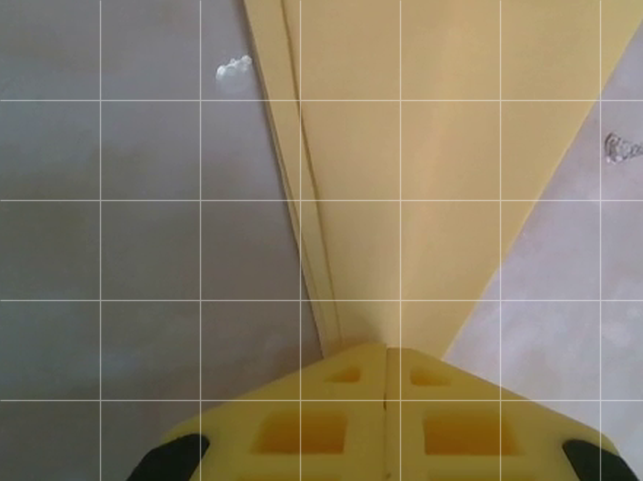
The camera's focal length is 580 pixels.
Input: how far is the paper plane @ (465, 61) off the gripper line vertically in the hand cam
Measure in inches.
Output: up: 1.8
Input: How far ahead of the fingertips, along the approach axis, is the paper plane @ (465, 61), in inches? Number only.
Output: 1.0
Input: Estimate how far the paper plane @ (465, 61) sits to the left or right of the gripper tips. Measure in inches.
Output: right: 0.5
